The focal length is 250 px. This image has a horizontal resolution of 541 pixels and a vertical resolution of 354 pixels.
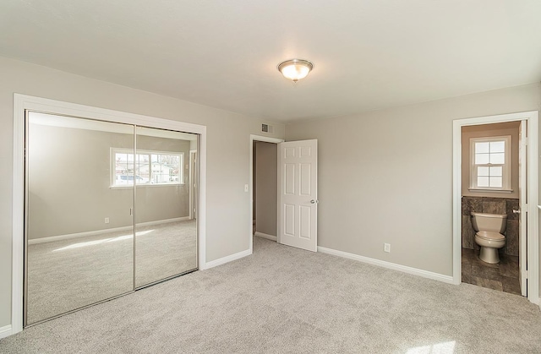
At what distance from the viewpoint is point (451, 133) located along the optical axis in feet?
11.0

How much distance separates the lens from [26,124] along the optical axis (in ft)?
7.73

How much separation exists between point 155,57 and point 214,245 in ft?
9.02

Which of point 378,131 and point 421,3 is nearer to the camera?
point 421,3

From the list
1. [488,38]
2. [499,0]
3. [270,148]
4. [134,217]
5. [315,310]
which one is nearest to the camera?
[499,0]

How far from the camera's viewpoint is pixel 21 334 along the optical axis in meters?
2.26

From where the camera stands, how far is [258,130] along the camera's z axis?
4.65m

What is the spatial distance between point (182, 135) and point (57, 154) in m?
1.43

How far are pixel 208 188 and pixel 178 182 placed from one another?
17.6 inches

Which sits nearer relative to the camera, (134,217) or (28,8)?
(28,8)

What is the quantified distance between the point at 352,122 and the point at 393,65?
1.94 metres

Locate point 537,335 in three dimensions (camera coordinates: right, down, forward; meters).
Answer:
(2.39, 1.42, 2.23)

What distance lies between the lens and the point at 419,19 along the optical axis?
5.43 ft

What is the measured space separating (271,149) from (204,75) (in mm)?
3019

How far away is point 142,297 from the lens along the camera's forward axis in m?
2.93

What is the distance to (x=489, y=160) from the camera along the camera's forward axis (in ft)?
15.0

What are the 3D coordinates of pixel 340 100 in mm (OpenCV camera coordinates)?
(983, -1073, 3521)

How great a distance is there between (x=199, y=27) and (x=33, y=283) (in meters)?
2.89

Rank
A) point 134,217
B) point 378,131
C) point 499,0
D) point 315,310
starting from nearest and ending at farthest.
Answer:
point 499,0
point 315,310
point 134,217
point 378,131

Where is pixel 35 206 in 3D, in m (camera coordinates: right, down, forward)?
(-2.32, 0.29, 2.46)

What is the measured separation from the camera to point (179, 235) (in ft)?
12.1

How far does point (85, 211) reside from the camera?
9.50 feet

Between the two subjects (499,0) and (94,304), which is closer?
(499,0)
